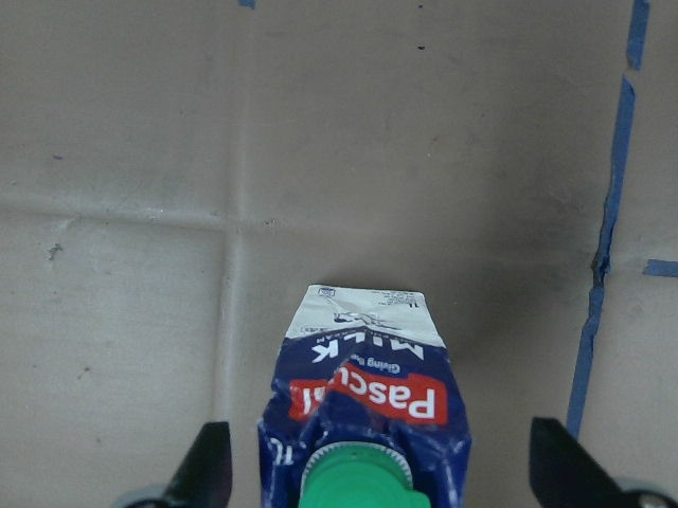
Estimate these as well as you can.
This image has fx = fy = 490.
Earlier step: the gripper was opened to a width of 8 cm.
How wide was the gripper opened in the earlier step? 8 cm
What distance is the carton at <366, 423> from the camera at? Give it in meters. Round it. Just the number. 0.14
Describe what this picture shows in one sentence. A blue, white and red Pascual milk carton with a green cap sits between two dark gripper fingers, above a brownish-grey surface marked with strips of blue tape.
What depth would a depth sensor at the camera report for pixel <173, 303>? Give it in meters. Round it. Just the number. 0.33
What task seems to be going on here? Picking up or placing a milk carton
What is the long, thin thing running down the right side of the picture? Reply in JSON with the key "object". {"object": "blue tape"}
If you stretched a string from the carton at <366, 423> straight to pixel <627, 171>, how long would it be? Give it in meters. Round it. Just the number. 0.26
